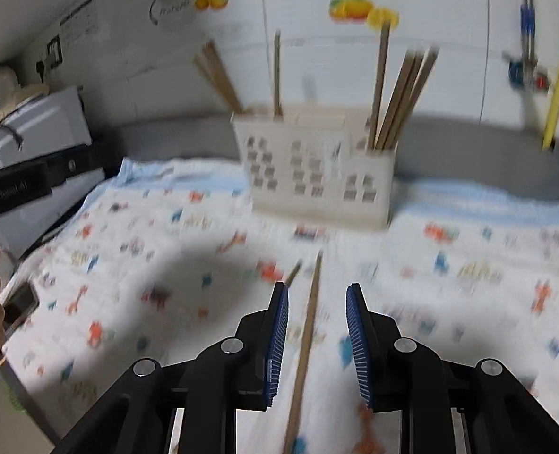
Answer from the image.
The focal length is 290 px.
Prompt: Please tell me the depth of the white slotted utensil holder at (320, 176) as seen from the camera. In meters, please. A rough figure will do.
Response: ~0.33 m

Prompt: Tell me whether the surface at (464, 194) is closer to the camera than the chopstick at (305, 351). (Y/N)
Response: N

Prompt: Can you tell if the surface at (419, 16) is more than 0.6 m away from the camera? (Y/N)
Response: N

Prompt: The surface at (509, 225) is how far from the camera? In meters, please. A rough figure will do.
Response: ~0.31 m

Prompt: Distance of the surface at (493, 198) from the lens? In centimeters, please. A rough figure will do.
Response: ~36 cm

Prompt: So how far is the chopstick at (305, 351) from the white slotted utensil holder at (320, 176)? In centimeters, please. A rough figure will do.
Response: ~19 cm

